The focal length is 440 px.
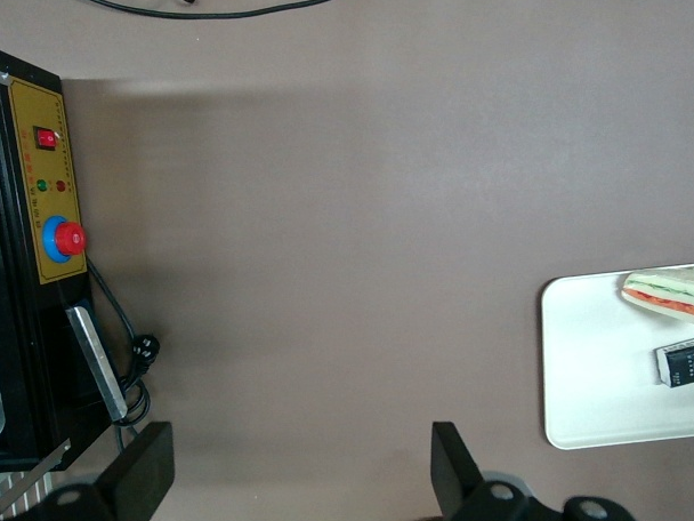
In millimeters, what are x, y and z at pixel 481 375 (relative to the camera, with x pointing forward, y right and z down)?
(624, 191, 163)

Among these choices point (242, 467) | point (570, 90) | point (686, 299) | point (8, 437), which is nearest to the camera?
point (8, 437)

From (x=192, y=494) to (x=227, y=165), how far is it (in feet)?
1.544

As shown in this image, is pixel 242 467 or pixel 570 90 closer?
pixel 570 90

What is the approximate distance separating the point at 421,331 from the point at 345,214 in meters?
0.194

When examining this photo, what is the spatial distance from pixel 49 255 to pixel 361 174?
372mm

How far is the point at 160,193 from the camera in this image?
1.884 feet

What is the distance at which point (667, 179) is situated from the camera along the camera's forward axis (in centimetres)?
59.6

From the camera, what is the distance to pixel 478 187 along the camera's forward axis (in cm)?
58.8

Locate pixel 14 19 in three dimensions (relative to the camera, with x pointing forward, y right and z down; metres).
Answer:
(0.541, -0.401, -0.289)

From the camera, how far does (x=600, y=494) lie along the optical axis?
0.649m

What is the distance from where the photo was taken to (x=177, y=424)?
61.7 cm

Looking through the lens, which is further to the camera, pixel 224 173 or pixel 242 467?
pixel 242 467

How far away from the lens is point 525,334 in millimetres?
617

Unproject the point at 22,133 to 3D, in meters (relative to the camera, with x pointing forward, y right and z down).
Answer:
(0.454, -0.331, -0.130)

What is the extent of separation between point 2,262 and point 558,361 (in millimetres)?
679

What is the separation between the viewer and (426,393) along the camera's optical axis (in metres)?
0.625

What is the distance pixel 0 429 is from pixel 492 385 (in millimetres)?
590

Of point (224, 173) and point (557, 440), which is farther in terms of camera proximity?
point (557, 440)

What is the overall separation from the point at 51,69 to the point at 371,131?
401mm

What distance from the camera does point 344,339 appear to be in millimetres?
610

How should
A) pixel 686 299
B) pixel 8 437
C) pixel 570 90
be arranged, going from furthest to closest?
pixel 570 90
pixel 686 299
pixel 8 437

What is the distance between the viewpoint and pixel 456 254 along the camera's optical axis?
0.599 m
